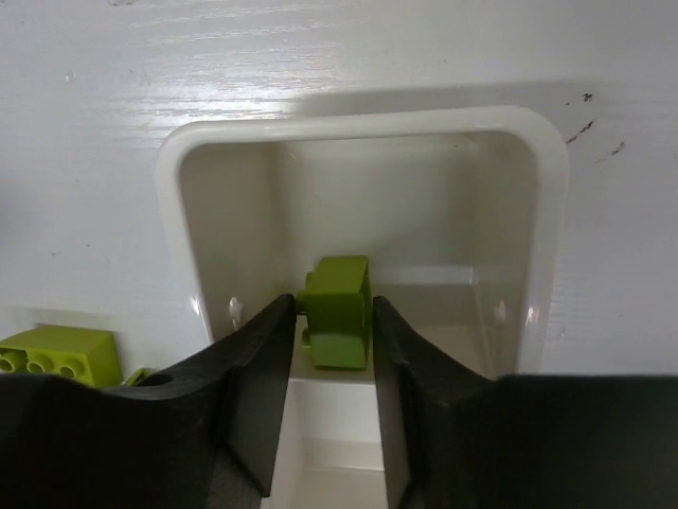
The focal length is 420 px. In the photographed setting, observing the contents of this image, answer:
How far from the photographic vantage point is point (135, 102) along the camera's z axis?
0.523 ft

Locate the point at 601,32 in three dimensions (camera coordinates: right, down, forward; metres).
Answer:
(0.081, -0.070, 0.131)

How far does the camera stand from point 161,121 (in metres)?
0.161

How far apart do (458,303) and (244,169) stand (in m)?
0.099

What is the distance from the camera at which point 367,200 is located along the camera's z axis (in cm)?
16.0

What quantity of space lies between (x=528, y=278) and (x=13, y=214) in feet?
0.705

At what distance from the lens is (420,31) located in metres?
0.137

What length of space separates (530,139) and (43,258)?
0.694 ft

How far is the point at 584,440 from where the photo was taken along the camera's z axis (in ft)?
0.100

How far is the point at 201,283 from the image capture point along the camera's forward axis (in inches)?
4.57

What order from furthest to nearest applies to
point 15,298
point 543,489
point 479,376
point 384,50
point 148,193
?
point 15,298, point 148,193, point 384,50, point 479,376, point 543,489

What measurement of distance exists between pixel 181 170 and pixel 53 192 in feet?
0.380

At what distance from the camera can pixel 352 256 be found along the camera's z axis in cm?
16.9

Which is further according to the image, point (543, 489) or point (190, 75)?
point (190, 75)

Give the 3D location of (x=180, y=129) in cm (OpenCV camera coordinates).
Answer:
(-4.1, -2.9, 10.0)

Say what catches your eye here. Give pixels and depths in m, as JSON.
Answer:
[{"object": "lime green brick", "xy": [339, 308], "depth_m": 0.138}, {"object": "white tray", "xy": [360, 125], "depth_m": 0.093}]

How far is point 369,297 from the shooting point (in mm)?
160

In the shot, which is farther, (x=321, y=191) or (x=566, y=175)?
(x=321, y=191)
